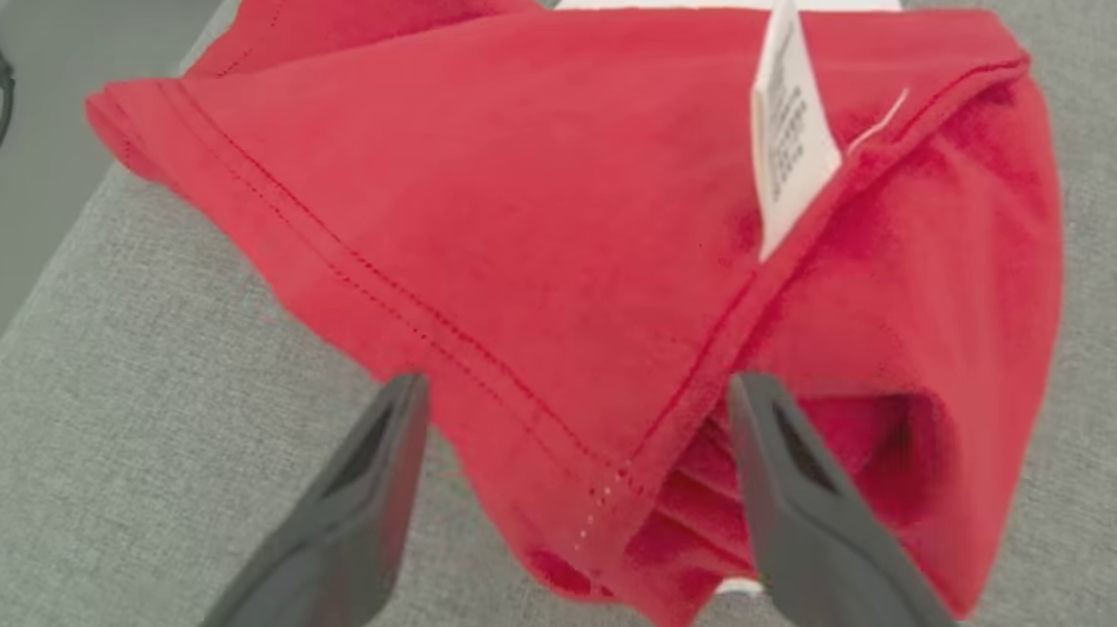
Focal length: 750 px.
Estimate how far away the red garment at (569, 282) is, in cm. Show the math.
Real span ~ 17.1 cm
Endpoints: (222, 229), (1050, 356)
Apparent span = sqrt((1050 - 222)**2 + (356 - 229)**2) = 838 px
Depth = focal length * real span / apparent span = 750 * 17.1 / 838 = 15.3 cm
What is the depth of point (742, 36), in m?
0.164
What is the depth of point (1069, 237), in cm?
19.5
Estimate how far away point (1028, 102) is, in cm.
14.8
